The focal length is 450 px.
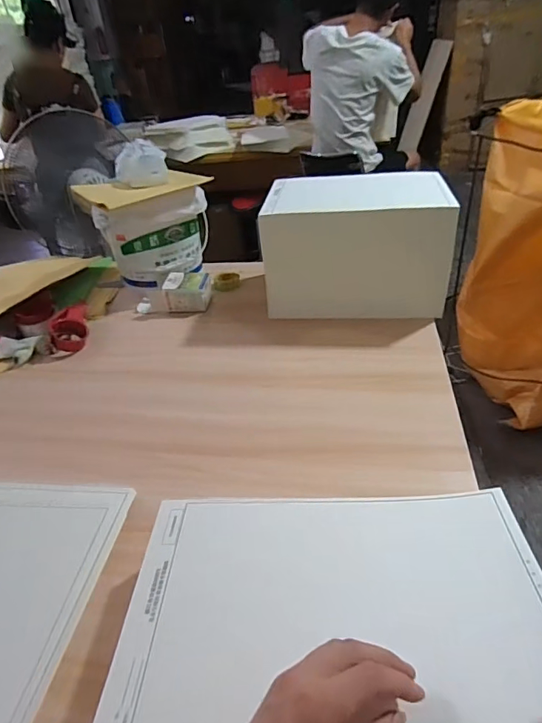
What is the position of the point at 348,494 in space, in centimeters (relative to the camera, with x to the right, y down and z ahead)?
(11.5, 19.7, 67.5)

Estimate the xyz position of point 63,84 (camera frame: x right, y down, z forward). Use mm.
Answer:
(-931, -1239, 2036)

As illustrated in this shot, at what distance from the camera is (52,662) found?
1.539 feet

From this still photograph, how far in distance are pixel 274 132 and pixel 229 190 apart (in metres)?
0.368

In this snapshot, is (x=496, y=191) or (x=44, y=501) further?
(x=496, y=191)

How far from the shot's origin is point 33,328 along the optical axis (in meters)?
0.987

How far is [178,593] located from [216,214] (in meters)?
2.355

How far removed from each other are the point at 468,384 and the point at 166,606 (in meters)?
1.672

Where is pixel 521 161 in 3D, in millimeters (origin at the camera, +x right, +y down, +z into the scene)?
(806, -641, 1460)

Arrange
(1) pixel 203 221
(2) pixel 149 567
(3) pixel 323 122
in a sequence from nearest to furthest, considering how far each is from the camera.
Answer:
(2) pixel 149 567 → (1) pixel 203 221 → (3) pixel 323 122

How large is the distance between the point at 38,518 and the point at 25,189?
2074 mm

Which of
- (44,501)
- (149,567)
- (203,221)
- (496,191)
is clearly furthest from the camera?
(496,191)

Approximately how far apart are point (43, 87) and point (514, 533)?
8.004 feet

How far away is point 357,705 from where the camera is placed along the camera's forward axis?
0.299 meters

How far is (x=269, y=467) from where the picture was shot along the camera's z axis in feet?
2.363

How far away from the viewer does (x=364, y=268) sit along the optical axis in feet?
2.990

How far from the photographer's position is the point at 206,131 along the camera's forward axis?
2.404 m

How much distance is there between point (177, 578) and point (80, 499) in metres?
0.223

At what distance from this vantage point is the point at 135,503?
2.056 feet

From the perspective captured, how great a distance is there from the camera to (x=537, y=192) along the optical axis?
1403 millimetres

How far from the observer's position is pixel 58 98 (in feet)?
6.704

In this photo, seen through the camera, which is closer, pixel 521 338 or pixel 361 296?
pixel 361 296

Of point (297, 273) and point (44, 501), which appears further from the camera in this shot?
point (297, 273)
